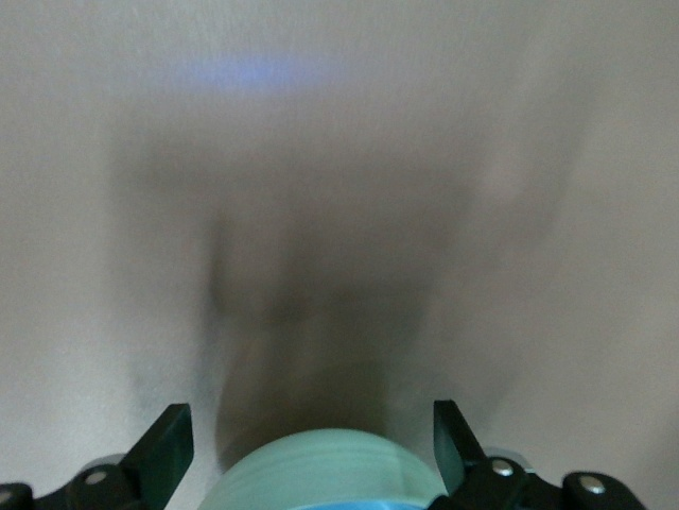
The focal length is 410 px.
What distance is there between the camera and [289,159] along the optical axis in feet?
0.467

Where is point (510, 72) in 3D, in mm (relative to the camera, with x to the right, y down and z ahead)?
(58, -64, 141)

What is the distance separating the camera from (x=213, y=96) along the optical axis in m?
0.130

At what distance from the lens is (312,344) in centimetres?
17.8

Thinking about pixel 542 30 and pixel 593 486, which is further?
pixel 542 30

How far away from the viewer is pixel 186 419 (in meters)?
0.143

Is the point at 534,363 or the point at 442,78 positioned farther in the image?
the point at 534,363

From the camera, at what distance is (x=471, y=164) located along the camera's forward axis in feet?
0.503

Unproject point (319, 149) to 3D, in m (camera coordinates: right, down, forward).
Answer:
(-0.008, -0.037, 0.142)

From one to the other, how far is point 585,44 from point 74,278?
0.199 m

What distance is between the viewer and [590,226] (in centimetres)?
17.4

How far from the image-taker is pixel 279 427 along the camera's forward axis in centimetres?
19.6

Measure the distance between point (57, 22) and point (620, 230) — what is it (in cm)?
21.8

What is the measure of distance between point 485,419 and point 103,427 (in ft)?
0.610

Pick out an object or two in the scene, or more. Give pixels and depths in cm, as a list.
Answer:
- green bowl [324,462]: 14.6 cm

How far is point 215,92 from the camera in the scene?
12.9 cm

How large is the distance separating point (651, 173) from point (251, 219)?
163 mm

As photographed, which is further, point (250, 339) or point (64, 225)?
point (250, 339)
